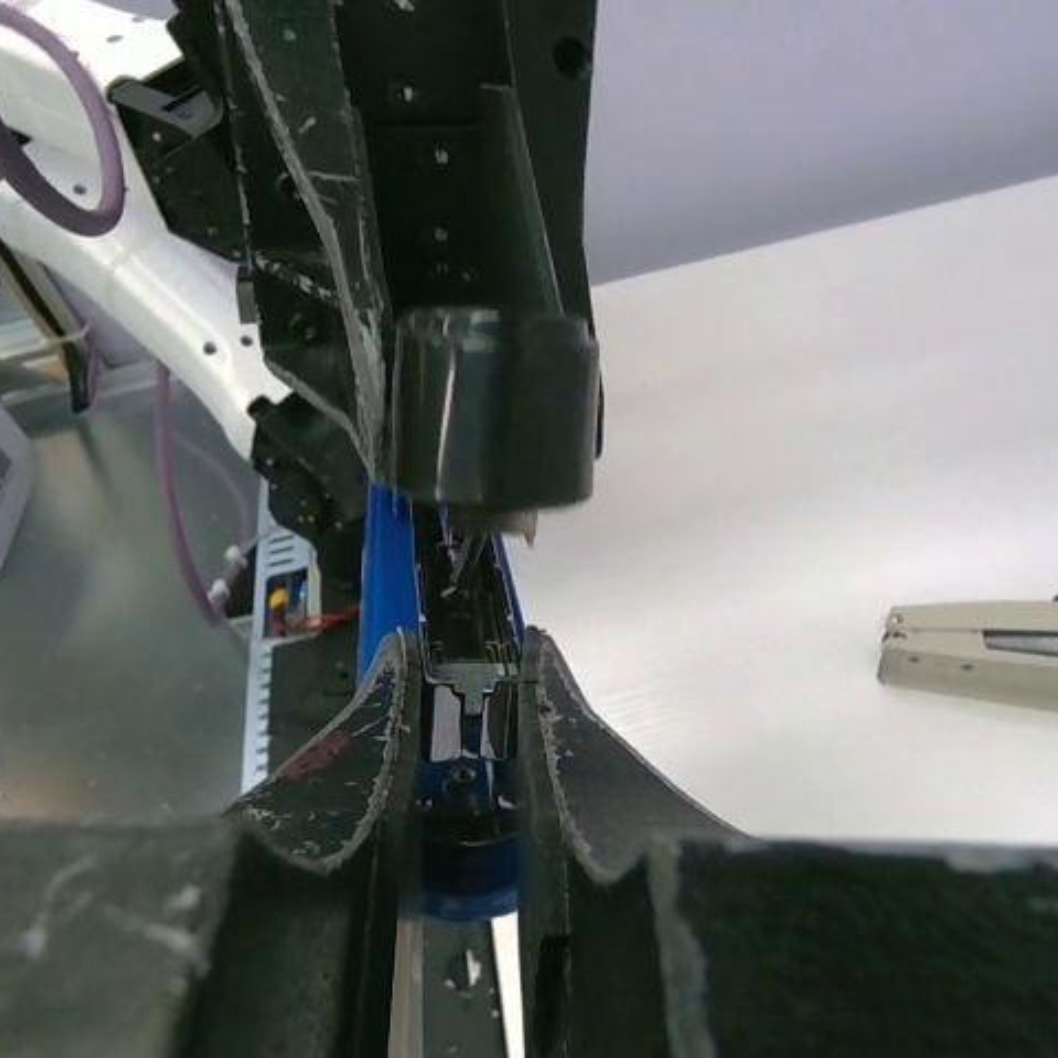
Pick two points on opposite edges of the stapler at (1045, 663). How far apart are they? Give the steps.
True span ≈ 5.6 cm
Edges: (1041, 705), (1053, 598)
Span in pixels = √((1053 − 1041)² + (705 − 598)²) = 108 px
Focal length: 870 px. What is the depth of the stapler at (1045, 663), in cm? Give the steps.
Depth = focal length × true span / span in pixels = 870 × 5.6 / 108 = 45.1 cm
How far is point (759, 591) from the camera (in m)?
0.50
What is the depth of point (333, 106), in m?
0.15
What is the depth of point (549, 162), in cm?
15.8
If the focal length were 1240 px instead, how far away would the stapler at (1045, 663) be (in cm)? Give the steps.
Depth = focal length × true span / span in pixels = 1240 × 5.6 / 108 = 64.3 cm
